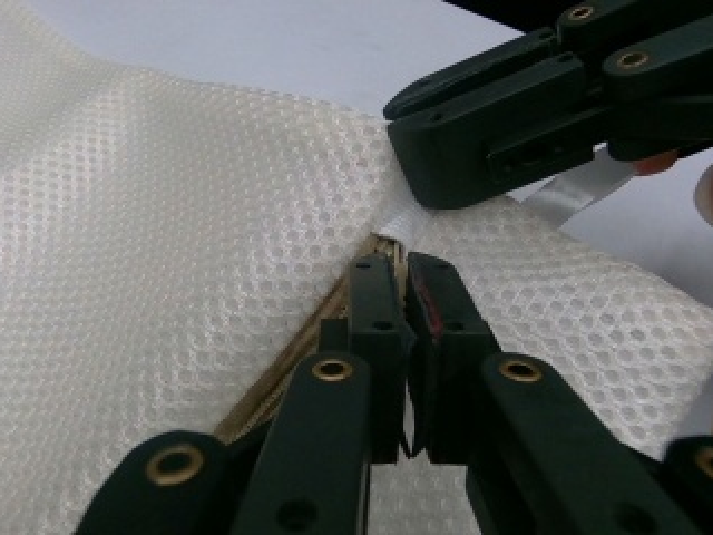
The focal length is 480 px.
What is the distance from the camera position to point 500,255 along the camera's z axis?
5.29 inches

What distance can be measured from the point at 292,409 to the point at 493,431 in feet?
0.086

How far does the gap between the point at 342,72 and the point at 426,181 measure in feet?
0.564

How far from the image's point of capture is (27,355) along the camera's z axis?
0.128 meters

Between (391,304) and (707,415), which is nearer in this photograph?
(391,304)

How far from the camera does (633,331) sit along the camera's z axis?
11.3cm

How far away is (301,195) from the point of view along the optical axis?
0.406 ft

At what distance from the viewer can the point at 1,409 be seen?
113 millimetres

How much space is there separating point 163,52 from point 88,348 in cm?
19.2

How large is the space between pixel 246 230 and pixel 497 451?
8.4 cm

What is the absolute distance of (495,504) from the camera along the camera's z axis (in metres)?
0.064

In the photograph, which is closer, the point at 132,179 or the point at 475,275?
the point at 475,275

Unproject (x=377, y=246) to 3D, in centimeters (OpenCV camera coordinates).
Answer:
(0.5, -0.5, 12.1)

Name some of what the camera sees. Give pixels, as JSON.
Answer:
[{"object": "tan zip", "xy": [290, 362]}]

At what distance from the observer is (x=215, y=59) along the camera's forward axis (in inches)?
10.20

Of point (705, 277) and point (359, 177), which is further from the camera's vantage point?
point (705, 277)

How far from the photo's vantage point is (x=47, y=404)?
113 millimetres

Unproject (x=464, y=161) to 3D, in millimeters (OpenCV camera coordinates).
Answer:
(28, -27, 124)
